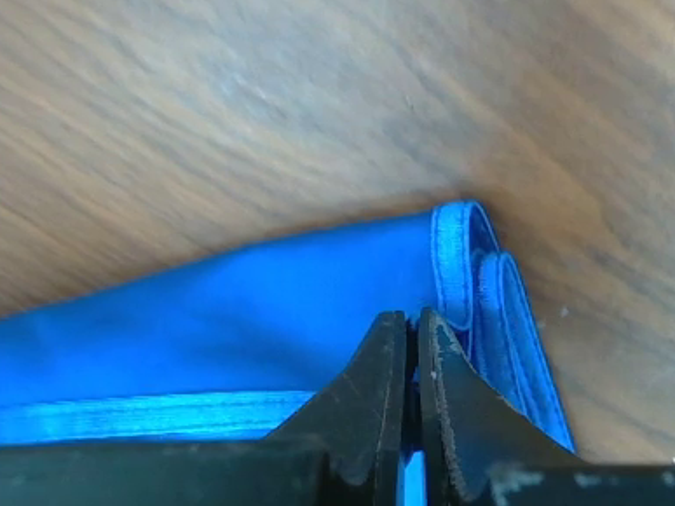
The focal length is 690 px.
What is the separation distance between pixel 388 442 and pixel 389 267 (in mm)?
96

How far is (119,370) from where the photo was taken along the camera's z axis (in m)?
0.20

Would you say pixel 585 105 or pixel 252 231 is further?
pixel 252 231

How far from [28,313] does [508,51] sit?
0.531 feet

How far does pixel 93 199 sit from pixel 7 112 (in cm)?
3.5

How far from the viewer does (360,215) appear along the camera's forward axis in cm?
18.3

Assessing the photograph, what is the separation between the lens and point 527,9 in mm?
151

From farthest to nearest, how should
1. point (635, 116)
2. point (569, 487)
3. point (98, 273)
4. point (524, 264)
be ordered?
point (98, 273)
point (524, 264)
point (635, 116)
point (569, 487)

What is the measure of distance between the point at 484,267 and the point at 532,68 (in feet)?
0.16

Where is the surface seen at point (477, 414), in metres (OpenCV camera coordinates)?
(0.018, 0.021, 0.089)

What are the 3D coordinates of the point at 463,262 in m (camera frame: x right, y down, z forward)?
(0.030, 0.002, 0.160)

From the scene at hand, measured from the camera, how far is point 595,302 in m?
0.17

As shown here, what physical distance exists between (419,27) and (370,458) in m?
0.12

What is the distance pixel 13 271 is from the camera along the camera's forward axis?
0.758 feet

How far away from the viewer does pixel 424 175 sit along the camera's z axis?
0.17 metres

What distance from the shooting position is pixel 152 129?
0.643ft

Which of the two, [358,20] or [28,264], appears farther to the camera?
[28,264]

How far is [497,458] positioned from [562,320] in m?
0.11

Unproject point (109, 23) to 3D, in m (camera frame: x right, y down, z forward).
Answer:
(-0.060, -0.061, 0.189)

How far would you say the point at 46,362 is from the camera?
0.688ft

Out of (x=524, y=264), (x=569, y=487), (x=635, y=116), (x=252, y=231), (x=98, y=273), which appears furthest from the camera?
(x=98, y=273)

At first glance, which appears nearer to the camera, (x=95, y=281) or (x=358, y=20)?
(x=358, y=20)

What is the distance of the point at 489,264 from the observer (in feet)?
0.53
